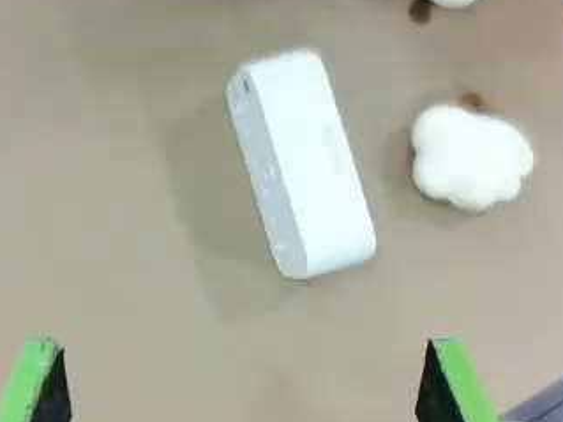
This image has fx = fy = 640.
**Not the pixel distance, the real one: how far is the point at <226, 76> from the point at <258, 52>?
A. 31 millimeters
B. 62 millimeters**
A

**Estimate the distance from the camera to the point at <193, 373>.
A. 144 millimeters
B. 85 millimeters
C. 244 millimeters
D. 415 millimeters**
D

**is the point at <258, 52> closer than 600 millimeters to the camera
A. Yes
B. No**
A

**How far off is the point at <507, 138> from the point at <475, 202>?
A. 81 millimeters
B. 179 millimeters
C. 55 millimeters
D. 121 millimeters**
C

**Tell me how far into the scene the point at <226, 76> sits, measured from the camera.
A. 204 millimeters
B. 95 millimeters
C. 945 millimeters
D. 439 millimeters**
D

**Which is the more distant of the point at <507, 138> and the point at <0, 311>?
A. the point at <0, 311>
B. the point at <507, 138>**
B

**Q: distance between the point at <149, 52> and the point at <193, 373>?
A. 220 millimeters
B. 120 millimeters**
A

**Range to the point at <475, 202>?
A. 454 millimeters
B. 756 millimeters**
A

